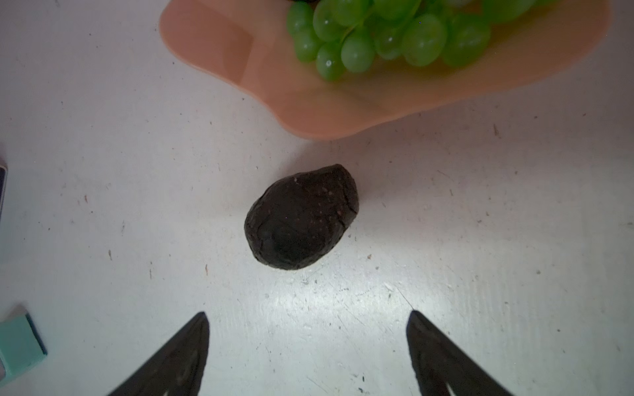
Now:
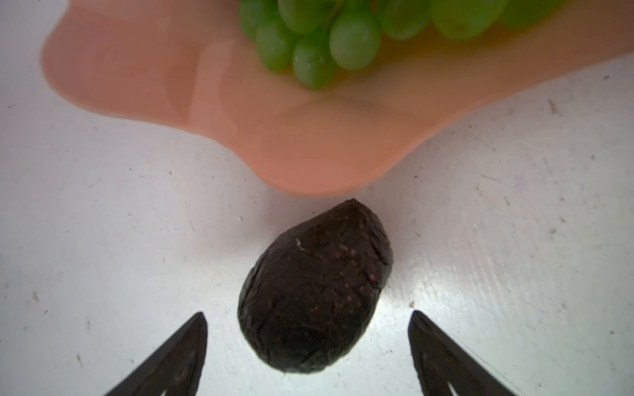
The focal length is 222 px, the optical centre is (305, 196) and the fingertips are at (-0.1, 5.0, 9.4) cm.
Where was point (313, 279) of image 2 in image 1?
[300, 202]
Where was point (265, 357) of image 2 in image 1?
[258, 248]
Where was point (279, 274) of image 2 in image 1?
[279, 194]
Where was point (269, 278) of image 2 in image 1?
[272, 196]
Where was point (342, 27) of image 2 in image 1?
[351, 42]
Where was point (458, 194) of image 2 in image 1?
[418, 181]
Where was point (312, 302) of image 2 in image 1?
[296, 215]
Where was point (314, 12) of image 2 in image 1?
[335, 29]
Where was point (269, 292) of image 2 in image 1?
[270, 204]
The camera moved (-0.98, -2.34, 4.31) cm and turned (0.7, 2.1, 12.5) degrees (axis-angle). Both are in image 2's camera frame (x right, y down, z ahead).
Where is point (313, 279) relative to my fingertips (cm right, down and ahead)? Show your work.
Same point in image 1: (300, 202)
Lens distortion: small
Corrected for the turn = (300, 202) rotated by (-0.7, -2.1, -12.5) degrees = (294, 207)
Parallax in y = 207 - 279 = -72 px
Pixels from centre = 207 - 196 = 11 px
Depth = (focal length * move down - pixels from centre * move ahead) / parallax = (222 * (-2.34) - 11 * 4.31) / (-72) = (-519.48 - 47.41) / (-72) = -566.89 / (-72) = 7.9 cm
Right of the camera ≈ 0.3 cm
Down from the camera ≈ 2.7 cm
Offset = (right, down, depth) - fingertips = (0.3, 2.7, 7.9) - (-0.1, 5.0, 9.4) = (0.4, -2.3, -1.5) cm
Between the fingers? no
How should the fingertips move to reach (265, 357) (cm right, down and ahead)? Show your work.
Same point in image 1: (258, 248)
Lens distortion: small
Corrected for the turn = (258, 248) rotated by (-0.7, -2.1, -12.5) degrees = (262, 261)
Parallax in y = 261 - 357 = -96 px
Pixels from centre = 261 - 196 = 65 px
Depth = (focal length * move down - pixels from centre * move ahead) / parallax = (222 * (-2.34) - 65 * 4.31) / (-96) = (-519.48 - 280.15) / (-96) = -799.63 / (-96) = 8.3 cm
Right of the camera ≈ -1.5 cm
Down from the camera ≈ 5.6 cm
Offset = (right, down, depth) - fingertips = (-1.5, 5.6, 8.3) - (-0.1, 5.0, 9.4) = (-1.4, 0.6, -1.1) cm
Between the fingers? yes
